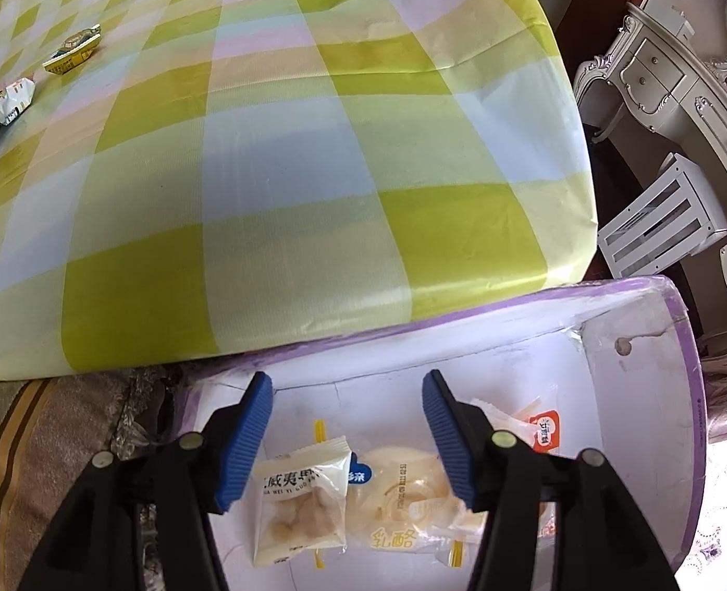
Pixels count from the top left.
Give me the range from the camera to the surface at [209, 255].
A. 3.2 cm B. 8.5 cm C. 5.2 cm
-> B. 8.5 cm
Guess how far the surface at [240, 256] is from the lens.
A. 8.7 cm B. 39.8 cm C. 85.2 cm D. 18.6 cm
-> A. 8.7 cm
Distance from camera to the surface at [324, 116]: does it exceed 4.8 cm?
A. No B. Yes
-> B. Yes
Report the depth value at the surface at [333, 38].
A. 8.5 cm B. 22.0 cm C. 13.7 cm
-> C. 13.7 cm
